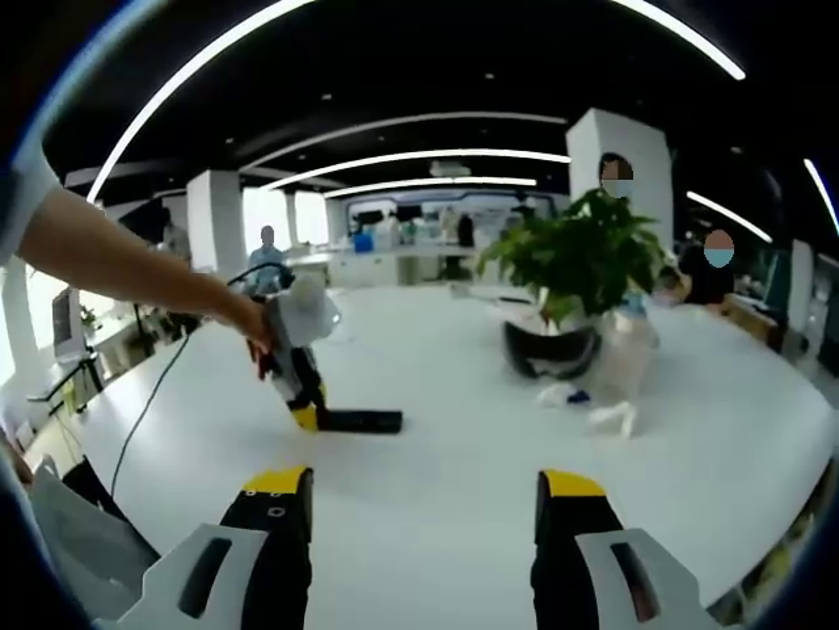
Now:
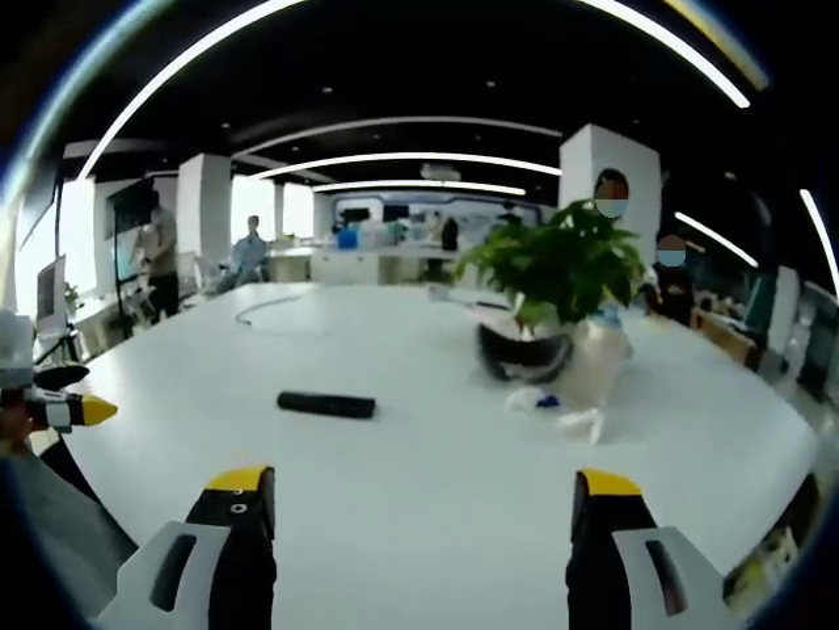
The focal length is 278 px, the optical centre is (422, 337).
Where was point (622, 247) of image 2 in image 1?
[640, 233]
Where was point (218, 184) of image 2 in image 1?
[228, 198]
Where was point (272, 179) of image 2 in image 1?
[281, 189]
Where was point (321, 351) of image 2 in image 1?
[347, 358]
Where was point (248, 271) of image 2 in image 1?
[266, 281]
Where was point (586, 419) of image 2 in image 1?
[617, 413]
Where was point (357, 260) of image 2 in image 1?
[374, 263]
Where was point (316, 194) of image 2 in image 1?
[328, 201]
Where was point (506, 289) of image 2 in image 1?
[529, 283]
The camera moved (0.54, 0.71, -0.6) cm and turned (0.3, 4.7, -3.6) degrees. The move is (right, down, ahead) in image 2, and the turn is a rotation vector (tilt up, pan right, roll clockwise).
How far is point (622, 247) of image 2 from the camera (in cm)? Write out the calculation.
In image 1: (640, 233)
Lens distortion: too large to triangulate
Depth ≈ 38.4 cm
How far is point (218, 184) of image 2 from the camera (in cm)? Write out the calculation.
In image 1: (228, 198)
Lens distortion: too large to triangulate
Depth ≈ 310.7 cm
